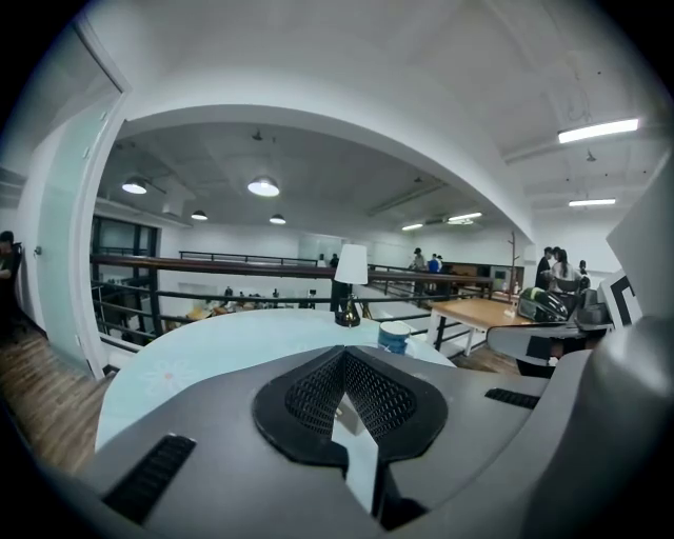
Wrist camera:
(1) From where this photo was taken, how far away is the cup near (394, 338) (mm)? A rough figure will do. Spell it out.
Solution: Three hundred twenty millimetres
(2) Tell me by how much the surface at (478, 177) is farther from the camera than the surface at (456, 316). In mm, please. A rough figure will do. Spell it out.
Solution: Five hundred ninety-two millimetres
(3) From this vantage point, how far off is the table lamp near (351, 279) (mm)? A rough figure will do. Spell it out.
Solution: Six hundred eighty-two millimetres
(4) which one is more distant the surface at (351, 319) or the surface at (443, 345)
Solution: The surface at (443, 345)
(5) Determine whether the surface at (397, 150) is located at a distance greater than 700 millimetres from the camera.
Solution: Yes
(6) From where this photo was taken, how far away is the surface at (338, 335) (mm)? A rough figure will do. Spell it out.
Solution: Six hundred fourteen millimetres
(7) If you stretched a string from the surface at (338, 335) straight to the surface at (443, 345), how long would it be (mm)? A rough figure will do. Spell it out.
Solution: One thousand eight hundred fifty-four millimetres
